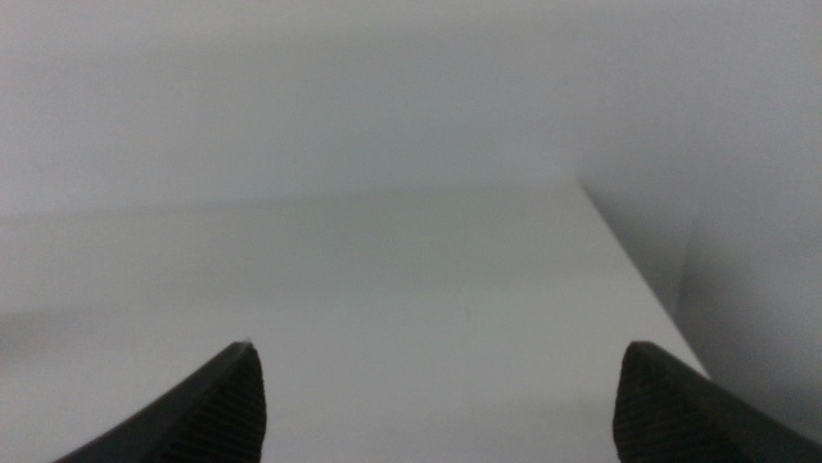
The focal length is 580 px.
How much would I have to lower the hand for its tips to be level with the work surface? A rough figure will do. 191 mm
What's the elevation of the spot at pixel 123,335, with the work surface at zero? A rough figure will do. 0 mm
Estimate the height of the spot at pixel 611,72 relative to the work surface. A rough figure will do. 123 mm
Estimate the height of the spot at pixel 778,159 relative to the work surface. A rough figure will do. 51 mm
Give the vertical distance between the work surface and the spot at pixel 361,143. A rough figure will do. 69 mm
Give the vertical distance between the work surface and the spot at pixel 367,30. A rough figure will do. 185 mm
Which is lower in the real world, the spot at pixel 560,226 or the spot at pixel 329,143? the spot at pixel 560,226
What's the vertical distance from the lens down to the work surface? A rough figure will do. 276 mm
